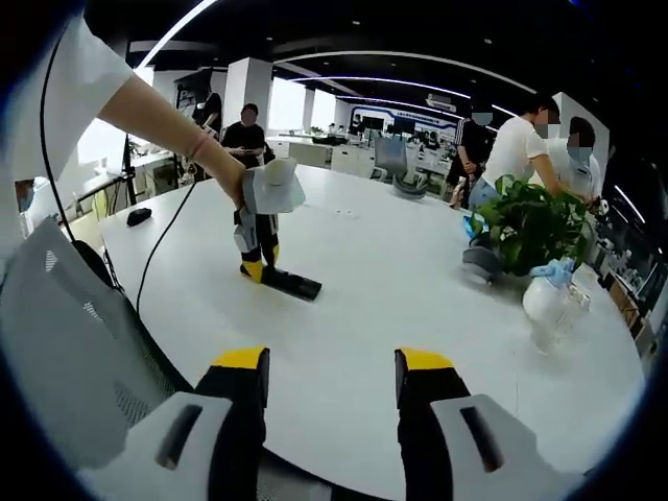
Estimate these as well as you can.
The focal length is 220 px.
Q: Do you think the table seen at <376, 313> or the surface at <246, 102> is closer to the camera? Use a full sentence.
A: Of the table seen at <376, 313> and the surface at <246, 102>, the one in front from the camera's view is the table seen at <376, 313>.
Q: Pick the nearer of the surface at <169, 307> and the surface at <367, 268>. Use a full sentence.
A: Of the surface at <169, 307> and the surface at <367, 268>, the lower depth value goes to the surface at <169, 307>.
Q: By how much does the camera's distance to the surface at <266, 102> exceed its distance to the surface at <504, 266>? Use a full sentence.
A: Along the optical axis, the surface at <266, 102> is offset behind the surface at <504, 266> by 3766 mm.
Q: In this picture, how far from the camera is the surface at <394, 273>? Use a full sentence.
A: The estimated depth of the surface at <394, 273> from the camera is 437 mm.
